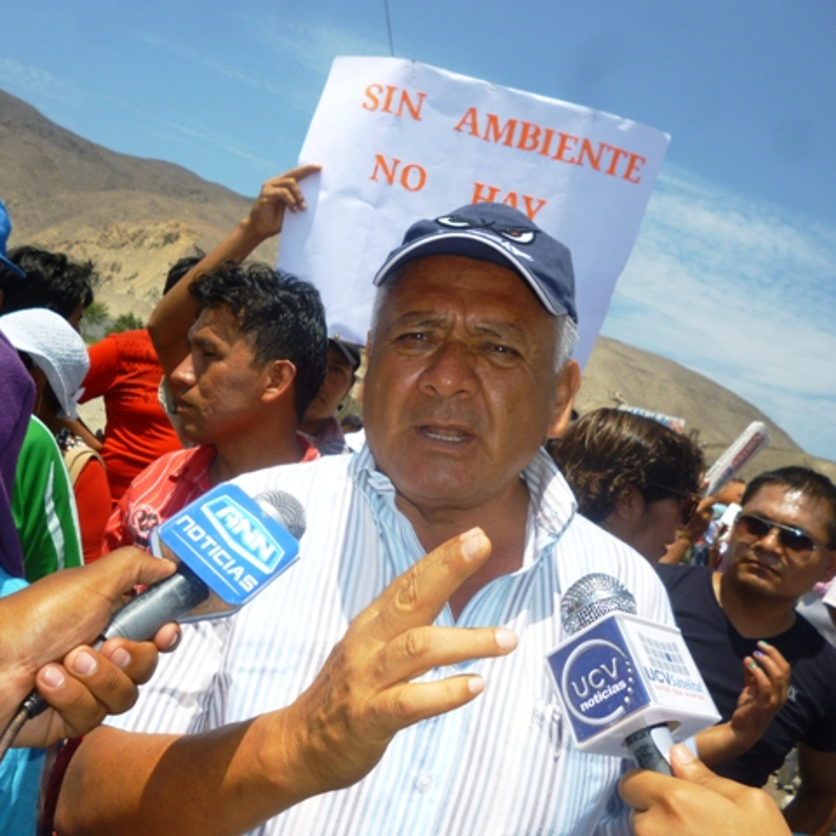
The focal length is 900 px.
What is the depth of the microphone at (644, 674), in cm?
59.4
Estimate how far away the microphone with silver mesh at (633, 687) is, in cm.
59.4
